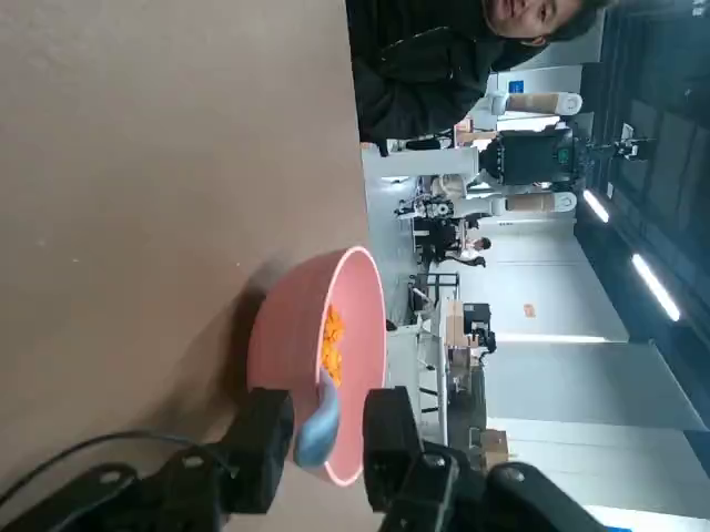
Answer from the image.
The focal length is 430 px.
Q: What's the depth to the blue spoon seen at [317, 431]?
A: ~13.8 cm
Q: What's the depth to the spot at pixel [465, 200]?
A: ~213.1 cm
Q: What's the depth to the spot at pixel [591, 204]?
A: ~644.6 cm
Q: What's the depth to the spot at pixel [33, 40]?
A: ~12.3 cm
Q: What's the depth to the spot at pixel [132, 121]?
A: ~15.9 cm
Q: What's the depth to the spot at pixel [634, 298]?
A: ~646.8 cm
